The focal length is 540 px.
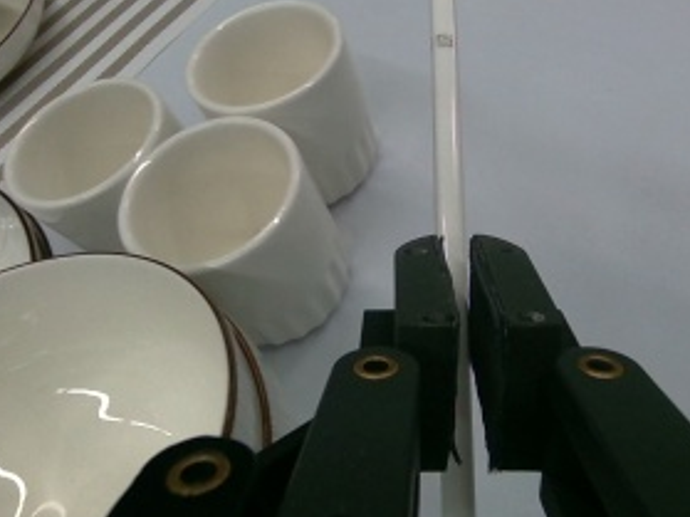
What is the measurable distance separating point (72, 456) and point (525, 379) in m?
0.165

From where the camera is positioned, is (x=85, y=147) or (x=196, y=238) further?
(x=85, y=147)

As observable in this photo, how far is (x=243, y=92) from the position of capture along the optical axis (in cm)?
23.9

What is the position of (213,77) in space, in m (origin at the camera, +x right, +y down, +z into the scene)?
(-0.052, -0.073, 0.225)

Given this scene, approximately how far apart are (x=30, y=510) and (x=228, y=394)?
3.99 inches

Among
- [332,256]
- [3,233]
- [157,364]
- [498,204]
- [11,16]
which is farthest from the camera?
[11,16]

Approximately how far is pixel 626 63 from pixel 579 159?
65 mm

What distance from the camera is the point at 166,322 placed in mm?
160

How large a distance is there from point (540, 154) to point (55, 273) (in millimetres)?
192

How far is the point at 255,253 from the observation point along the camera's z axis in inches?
6.62

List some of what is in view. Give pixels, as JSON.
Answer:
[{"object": "white chopstick", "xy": [448, 139]}]

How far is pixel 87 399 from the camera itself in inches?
7.30

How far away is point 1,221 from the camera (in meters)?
0.261

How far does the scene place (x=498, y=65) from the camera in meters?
0.269

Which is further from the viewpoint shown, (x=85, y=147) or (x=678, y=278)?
(x=85, y=147)

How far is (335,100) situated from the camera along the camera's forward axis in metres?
0.207

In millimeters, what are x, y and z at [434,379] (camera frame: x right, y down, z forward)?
(13, 17, 77)

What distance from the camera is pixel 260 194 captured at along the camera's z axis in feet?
0.730
